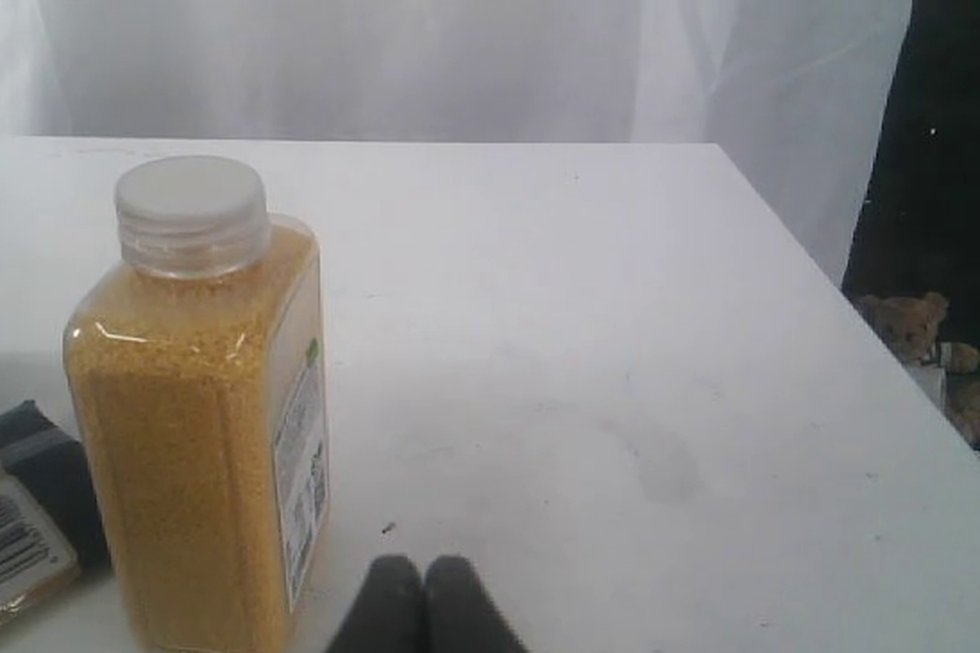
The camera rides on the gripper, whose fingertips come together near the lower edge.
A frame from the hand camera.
How far in front of the tool tip does the yellow white-capped bottle seen at 195,449 sit along the gripper's pointing direction, ignoring sideways offset in inches?
About 4.9 inches.
Relative to the gripper, how far over to the left or right is the yellow white-capped bottle seen at 195,449 in inches?
Left: 2.3 inches.
